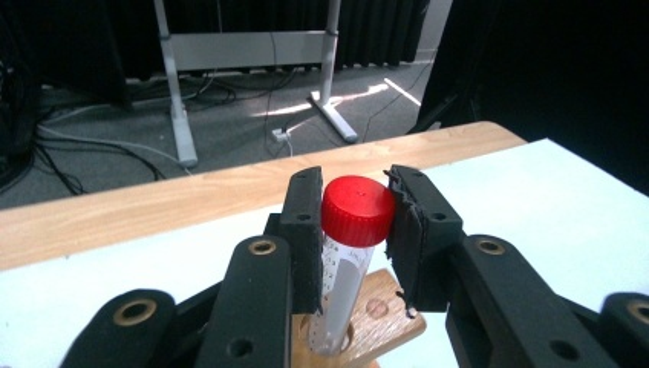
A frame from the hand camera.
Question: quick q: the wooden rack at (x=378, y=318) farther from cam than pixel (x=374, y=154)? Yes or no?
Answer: no

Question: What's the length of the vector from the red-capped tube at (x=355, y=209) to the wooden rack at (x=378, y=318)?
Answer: 3.3 inches

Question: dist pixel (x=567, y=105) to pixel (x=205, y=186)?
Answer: 46.8 inches

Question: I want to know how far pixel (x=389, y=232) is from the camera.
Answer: 3.8 inches

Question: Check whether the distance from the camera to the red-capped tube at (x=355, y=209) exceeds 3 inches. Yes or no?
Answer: yes

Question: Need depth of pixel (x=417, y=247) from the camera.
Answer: 3.1 inches

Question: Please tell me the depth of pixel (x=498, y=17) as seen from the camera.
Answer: 48.3 inches

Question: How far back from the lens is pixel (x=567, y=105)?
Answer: 42.0 inches

